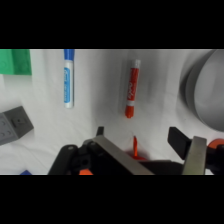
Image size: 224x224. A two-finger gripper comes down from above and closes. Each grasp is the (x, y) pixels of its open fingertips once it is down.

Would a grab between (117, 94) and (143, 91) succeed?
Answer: Yes

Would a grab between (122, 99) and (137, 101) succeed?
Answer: Yes

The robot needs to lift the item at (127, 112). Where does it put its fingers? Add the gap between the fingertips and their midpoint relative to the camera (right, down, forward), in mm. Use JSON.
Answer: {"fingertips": [[122, 89], [139, 91]], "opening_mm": 39, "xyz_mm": [41, -51, 264]}

